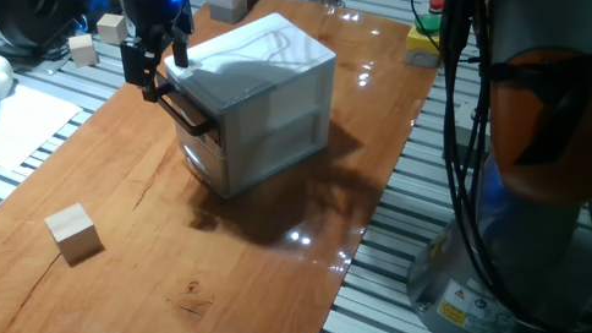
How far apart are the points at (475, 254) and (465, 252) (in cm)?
1.5
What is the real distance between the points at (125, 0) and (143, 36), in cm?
4.9
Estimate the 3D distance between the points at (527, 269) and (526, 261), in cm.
1.1
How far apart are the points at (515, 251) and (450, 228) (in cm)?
8.7
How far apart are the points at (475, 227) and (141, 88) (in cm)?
47.2
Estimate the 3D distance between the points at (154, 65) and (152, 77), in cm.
1.8
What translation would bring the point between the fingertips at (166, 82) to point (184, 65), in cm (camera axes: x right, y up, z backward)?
2.3, 3.0, -2.2
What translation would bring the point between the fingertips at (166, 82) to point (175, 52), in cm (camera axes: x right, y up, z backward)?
1.2, 4.8, -1.0
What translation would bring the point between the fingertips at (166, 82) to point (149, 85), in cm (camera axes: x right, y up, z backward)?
-1.7, -1.5, 5.4
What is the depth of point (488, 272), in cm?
67.8
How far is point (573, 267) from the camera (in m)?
0.657
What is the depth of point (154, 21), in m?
0.716
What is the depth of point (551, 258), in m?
0.646
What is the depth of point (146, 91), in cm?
78.0
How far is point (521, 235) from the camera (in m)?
0.652
